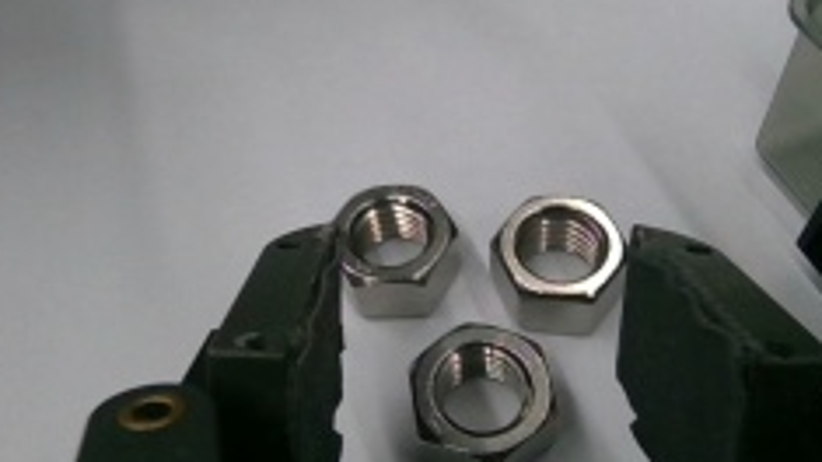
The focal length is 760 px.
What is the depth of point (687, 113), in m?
0.154
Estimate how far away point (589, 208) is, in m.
0.126
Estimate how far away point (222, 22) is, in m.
0.187
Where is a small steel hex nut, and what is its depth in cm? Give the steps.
Pixel: (390, 215)
Endpoints: (392, 185), (407, 318)
Size in the image = sqrt((407 - 392)^2 + (318 - 185)^2) = 134 px
Real size ≈ 2.3 cm
Distance = focal length * real size / size in the image = 760 * 2.3 / 134 = 13.0 cm
